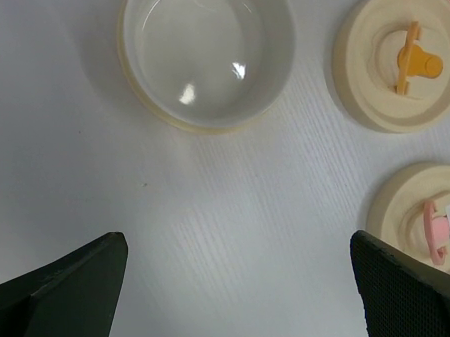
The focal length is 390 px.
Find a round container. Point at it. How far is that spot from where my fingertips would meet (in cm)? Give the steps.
Where the fingertips would meet: at (234, 242), depth ≈ 14.9 cm
Round container: at (208, 41), depth ≈ 28.0 cm
Forward = object depth − fingertip depth = 28.0 − 14.9 = 13.1 cm
Right of the fingertips ≈ -1.8 cm
Down from the fingertips ≈ -12.7 cm
Total distance = √(forward² + right² + down²) = √(13.1² + (-1.8)² + (-12.7)²) = 18.3 cm
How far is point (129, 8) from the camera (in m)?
0.231
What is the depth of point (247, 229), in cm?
31.7
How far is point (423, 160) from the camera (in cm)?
34.5
